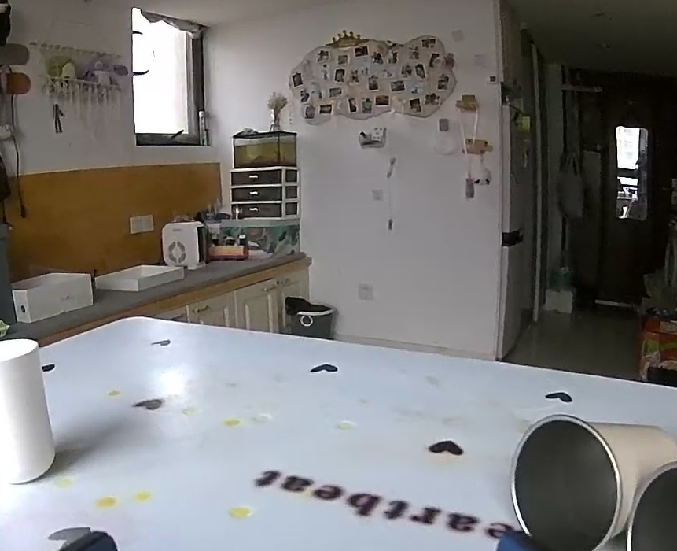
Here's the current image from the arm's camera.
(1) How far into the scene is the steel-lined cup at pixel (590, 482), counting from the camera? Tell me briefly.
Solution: Somewhere near 28.6 cm.
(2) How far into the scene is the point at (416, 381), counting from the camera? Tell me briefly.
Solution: Somewhere near 59.0 cm.
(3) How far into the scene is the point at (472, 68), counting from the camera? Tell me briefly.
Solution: Somewhere near 269.3 cm.
